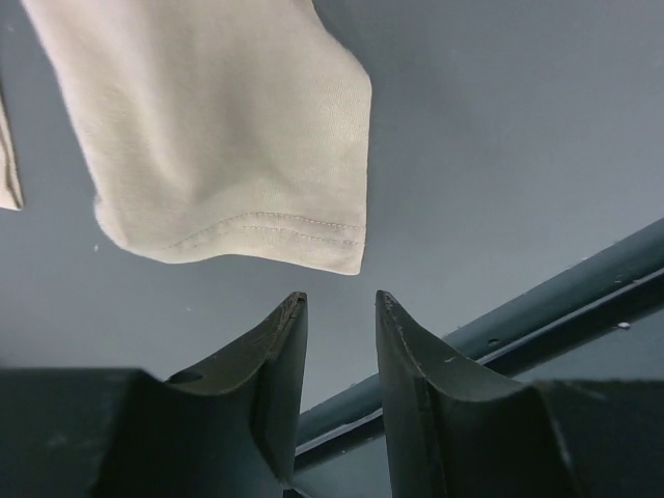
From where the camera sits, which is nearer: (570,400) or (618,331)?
(570,400)

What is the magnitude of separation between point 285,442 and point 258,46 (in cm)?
11.3

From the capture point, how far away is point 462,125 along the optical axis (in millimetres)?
143

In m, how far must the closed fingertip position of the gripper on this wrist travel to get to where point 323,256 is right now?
0.03

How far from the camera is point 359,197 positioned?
16.0cm

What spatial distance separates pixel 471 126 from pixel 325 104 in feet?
0.17

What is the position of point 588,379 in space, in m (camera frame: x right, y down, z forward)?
(0.122, 0.063, 0.194)

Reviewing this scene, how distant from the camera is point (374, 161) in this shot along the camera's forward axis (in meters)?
0.15

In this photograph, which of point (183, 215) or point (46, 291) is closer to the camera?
point (183, 215)

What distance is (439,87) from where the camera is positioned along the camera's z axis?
0.452 ft

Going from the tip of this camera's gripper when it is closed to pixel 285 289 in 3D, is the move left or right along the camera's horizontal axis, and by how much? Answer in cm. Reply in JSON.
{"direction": "left", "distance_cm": 2.5}

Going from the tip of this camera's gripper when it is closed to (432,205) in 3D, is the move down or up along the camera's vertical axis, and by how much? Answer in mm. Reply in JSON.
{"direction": "up", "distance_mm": 37}

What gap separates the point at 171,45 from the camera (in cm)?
11.4

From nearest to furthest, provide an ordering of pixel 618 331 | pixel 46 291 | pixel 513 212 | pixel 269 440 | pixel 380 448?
pixel 269 440 → pixel 513 212 → pixel 618 331 → pixel 46 291 → pixel 380 448

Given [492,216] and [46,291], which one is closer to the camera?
[492,216]

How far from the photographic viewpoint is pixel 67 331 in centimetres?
22.3

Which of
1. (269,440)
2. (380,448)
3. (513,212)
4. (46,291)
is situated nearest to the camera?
(269,440)

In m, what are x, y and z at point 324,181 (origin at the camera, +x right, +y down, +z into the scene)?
(-0.005, -0.027, 0.157)

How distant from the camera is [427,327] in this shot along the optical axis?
194mm

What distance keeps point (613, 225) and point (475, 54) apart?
8.7 centimetres

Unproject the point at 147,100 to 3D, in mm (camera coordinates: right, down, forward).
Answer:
(-56, -44, 119)

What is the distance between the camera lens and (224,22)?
11.7cm

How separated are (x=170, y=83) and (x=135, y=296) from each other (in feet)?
0.41

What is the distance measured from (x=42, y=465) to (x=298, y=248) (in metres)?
0.15

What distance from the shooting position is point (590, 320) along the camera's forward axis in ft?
0.61

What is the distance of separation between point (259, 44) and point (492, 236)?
11.2 centimetres

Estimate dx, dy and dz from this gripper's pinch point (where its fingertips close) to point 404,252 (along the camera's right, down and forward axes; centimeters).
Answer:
(2.8, -1.8, 2.5)
